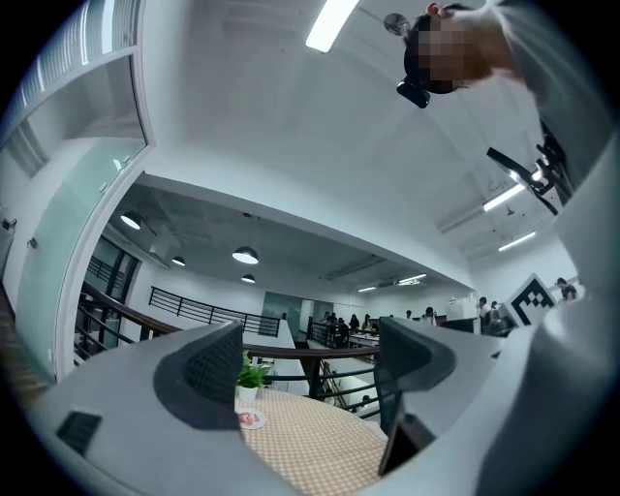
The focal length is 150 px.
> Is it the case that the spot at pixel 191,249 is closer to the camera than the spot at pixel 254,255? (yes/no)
no
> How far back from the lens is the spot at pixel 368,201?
2.07 meters
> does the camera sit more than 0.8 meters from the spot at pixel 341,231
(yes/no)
yes
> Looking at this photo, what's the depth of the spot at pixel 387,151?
2.09 meters
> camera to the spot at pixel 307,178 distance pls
1.72 meters
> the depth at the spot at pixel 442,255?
2.64 meters
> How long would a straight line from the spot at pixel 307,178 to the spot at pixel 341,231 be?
0.80 meters
